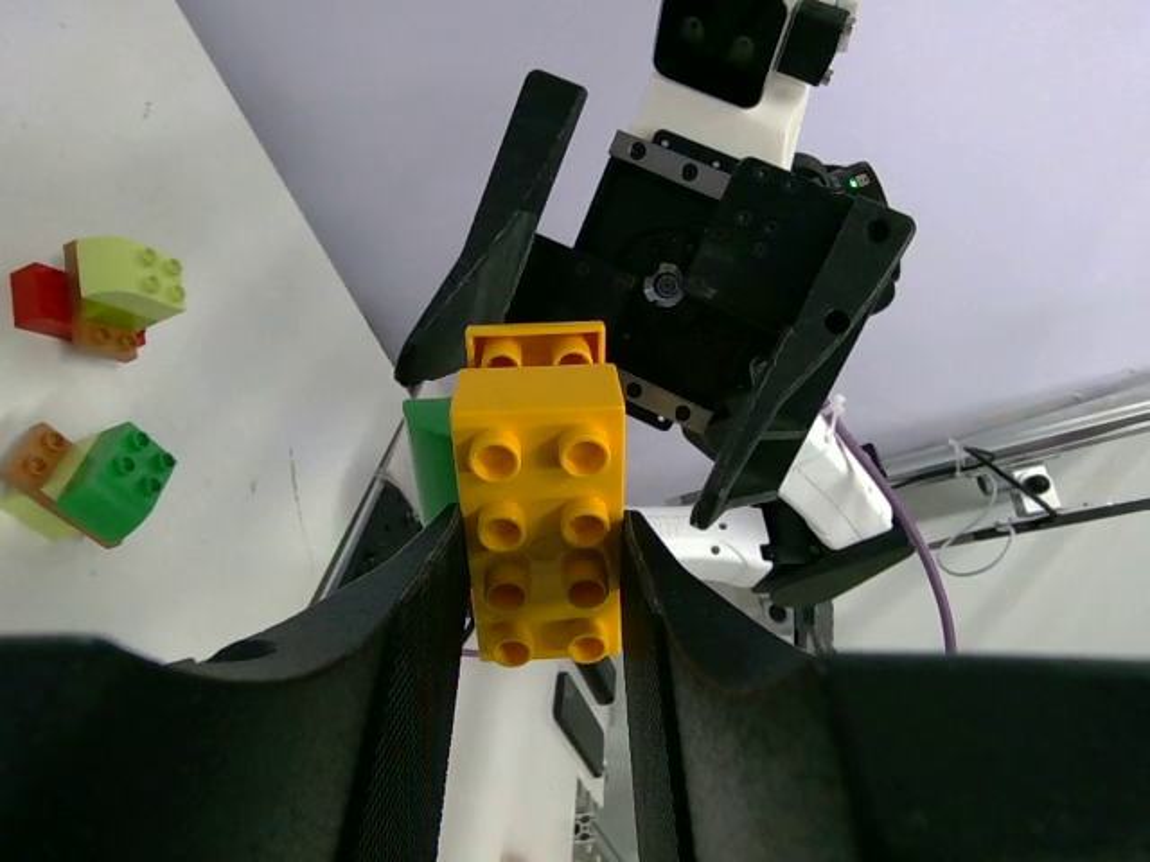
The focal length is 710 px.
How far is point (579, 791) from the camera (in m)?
0.898
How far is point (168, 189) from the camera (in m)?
0.499
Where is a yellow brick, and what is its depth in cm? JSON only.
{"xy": [536, 521], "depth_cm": 13.3}
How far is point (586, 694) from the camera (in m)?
1.003
